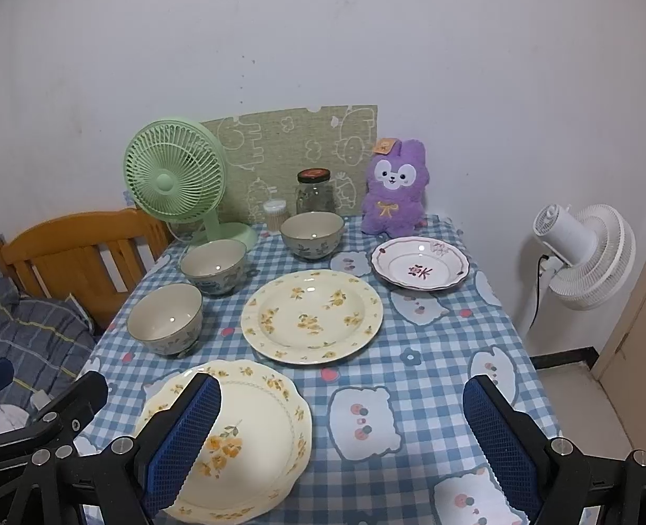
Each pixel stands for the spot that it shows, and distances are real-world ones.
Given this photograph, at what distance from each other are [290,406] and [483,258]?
738 mm

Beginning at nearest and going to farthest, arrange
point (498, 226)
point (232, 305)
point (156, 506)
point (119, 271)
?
point (156, 506), point (232, 305), point (498, 226), point (119, 271)

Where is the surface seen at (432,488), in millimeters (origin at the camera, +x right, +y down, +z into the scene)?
(108, 226, 254)

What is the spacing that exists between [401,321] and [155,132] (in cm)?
52.8

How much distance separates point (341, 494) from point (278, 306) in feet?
1.003

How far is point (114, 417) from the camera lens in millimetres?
348

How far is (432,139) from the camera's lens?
0.691 metres

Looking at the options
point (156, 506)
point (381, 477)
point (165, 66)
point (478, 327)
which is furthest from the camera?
point (165, 66)

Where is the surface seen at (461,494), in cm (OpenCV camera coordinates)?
(13.7, 23.1, 24.1)

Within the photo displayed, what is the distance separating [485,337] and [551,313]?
81.5cm

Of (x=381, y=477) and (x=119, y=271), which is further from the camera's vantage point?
(x=119, y=271)

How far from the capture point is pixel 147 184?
53.2 centimetres

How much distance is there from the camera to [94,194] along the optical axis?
0.765 meters

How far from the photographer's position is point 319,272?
1.796 feet

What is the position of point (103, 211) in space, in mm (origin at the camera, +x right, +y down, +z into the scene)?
(-646, -163, 790)

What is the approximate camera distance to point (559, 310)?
0.958 metres

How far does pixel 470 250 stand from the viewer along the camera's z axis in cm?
84.0

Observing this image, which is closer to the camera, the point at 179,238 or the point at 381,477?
the point at 381,477

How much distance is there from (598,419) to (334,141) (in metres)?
1.423

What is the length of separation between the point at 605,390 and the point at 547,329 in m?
0.484

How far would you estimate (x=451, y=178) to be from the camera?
29.09 inches

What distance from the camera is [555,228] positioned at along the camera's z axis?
591mm

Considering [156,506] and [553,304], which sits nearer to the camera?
[156,506]
